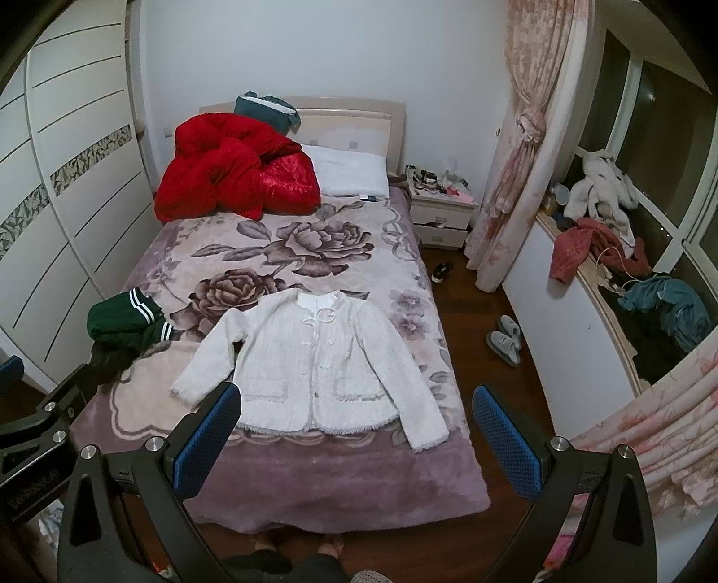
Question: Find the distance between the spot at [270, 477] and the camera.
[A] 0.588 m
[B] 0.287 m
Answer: A

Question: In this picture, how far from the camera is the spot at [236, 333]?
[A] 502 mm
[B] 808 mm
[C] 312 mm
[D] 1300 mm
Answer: B

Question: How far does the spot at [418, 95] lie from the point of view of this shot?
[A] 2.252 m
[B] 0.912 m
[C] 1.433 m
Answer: C

